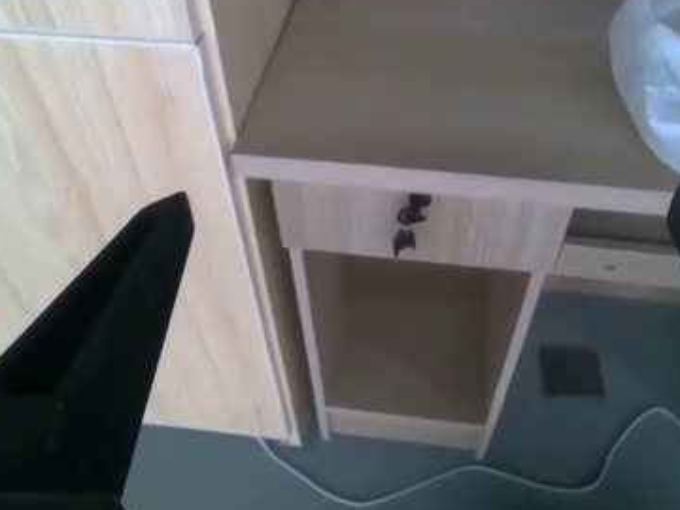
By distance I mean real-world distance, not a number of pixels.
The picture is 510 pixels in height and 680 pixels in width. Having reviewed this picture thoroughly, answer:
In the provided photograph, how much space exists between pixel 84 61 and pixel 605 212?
0.448 meters

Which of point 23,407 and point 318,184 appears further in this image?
point 318,184

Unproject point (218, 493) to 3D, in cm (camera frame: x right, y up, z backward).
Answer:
(-17.7, -35.3, -94.3)

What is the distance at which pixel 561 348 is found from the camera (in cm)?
105.4

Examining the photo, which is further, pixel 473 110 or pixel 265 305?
pixel 265 305

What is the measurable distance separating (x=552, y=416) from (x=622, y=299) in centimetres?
27.8

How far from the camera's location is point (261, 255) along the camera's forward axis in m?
0.626

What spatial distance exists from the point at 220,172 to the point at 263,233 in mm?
107

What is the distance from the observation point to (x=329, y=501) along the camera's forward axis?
0.934m

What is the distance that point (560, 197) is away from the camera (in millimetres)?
496

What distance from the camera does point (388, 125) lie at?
53.4 centimetres

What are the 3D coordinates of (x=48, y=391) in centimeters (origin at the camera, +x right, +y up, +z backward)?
(-3.9, -1.8, -8.6)

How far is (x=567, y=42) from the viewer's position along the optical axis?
0.602m

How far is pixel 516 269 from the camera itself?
23.30 inches

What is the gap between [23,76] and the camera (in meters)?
0.478

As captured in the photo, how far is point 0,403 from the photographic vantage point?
82mm

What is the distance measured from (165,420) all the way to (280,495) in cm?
20.3

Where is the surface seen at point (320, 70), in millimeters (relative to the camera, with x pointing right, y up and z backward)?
(-17, 174, -583)

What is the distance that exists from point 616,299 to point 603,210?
64.0 centimetres

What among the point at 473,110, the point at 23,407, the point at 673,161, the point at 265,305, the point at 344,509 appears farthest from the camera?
the point at 344,509

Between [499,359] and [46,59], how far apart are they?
0.599 meters

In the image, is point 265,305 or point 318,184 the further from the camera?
point 265,305

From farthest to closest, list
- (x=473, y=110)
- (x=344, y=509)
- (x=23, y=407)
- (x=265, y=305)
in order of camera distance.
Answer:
(x=344, y=509), (x=265, y=305), (x=473, y=110), (x=23, y=407)
